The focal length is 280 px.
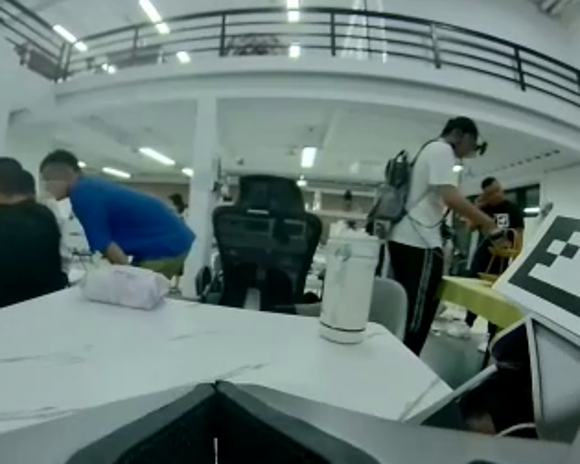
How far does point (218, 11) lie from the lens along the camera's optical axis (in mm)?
3147

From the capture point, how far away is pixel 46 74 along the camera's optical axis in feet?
9.773

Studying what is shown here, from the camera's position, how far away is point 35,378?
0.628ft

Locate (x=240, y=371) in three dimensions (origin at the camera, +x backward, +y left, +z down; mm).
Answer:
(-329, 56, 178)

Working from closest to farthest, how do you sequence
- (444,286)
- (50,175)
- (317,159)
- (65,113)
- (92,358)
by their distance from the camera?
(92,358) < (50,175) < (444,286) < (65,113) < (317,159)

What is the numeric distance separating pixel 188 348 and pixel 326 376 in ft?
0.642

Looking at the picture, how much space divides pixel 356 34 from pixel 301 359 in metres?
4.186

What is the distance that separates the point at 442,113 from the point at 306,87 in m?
1.619

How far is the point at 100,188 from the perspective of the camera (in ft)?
3.670

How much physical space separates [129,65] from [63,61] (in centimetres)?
129.3

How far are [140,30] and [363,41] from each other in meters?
3.181

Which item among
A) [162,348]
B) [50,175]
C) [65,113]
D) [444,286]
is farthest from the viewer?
[65,113]

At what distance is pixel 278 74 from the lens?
3.041 m

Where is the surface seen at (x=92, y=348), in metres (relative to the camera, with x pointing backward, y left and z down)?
(-0.291, 0.256, 0.161)

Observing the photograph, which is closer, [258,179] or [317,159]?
[258,179]

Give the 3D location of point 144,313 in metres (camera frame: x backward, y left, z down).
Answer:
(-0.460, 0.268, 0.157)

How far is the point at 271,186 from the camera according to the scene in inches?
49.24

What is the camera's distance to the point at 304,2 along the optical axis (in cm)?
499.4

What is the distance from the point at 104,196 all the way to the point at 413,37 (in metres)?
4.198

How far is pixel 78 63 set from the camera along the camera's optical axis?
327.7cm

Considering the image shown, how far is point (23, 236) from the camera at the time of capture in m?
0.745

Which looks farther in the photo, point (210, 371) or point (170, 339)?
point (170, 339)
